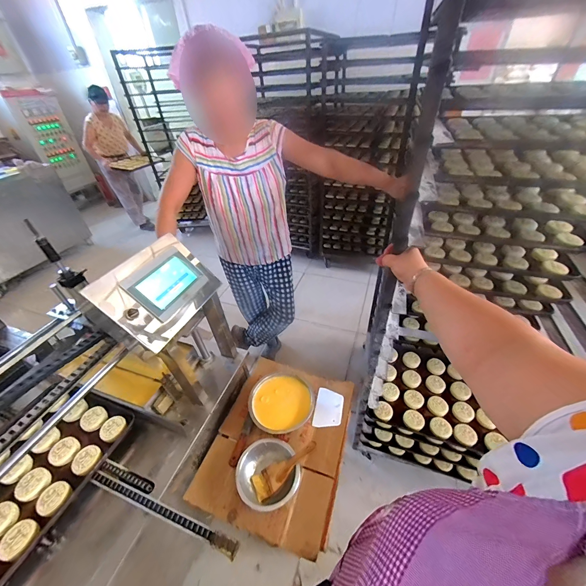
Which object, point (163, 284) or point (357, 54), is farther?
point (357, 54)

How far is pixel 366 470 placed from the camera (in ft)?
4.270

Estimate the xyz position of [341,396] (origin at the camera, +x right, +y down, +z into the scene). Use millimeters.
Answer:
(183, 390, 1016)

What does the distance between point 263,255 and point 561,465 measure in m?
1.106

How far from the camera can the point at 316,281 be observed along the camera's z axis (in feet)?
8.641

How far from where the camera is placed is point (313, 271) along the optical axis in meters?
2.652

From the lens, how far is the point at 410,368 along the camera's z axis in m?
1.201

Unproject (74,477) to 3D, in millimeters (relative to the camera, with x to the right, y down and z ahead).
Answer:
(-597, 504, 741)

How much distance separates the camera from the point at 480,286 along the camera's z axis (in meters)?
1.022

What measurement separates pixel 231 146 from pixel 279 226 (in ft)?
1.134

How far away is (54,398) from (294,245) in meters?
2.213

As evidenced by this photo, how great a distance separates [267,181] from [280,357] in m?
1.176

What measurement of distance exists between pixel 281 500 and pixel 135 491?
1.287ft

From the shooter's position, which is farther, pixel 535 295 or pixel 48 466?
pixel 535 295

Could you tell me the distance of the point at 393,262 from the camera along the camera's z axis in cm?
58.9

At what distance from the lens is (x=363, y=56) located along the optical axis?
6.588ft

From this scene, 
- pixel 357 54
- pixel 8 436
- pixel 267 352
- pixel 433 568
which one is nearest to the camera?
pixel 433 568

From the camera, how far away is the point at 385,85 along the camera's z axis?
203.1cm

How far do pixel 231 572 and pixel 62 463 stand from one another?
77.8 centimetres

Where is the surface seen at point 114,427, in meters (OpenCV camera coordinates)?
(-0.543, 0.408, 0.822)

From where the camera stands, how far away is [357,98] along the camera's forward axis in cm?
224.0

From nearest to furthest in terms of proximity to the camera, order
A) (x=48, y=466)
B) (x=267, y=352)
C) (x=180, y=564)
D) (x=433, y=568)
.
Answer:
(x=433, y=568) → (x=48, y=466) → (x=180, y=564) → (x=267, y=352)
